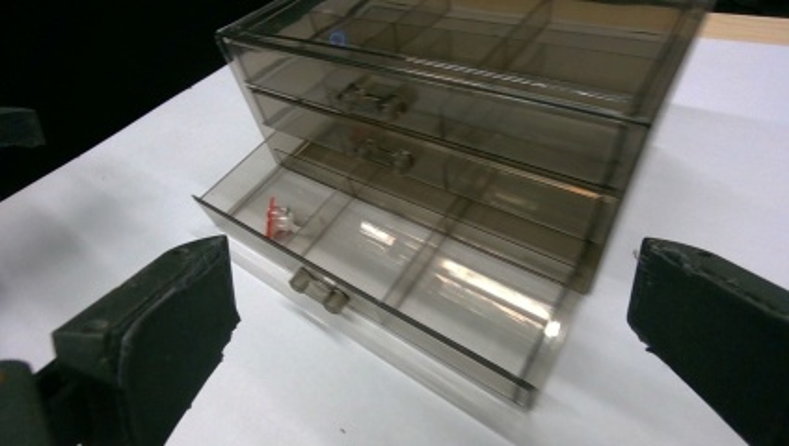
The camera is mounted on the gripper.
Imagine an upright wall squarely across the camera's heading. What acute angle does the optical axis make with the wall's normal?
48 deg

